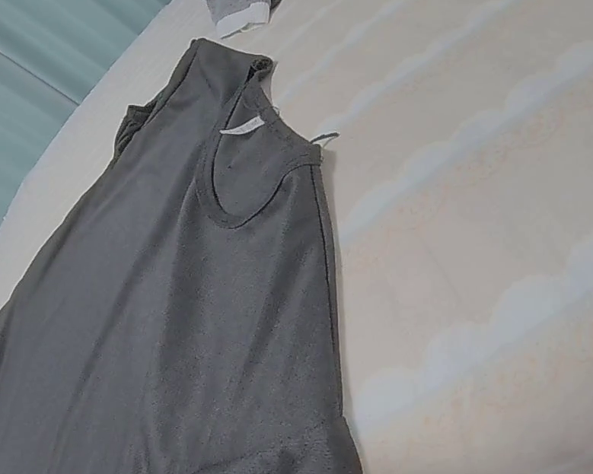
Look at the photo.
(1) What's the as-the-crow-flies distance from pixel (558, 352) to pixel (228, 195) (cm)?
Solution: Somewhere around 20.5 centimetres.
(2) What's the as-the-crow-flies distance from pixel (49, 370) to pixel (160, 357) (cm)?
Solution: Somewhere around 21.4 centimetres.
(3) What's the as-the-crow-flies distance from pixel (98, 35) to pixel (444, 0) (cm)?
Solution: Somewhere around 174.5 centimetres.
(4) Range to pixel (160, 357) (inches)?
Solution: Roughly 8.3 inches.
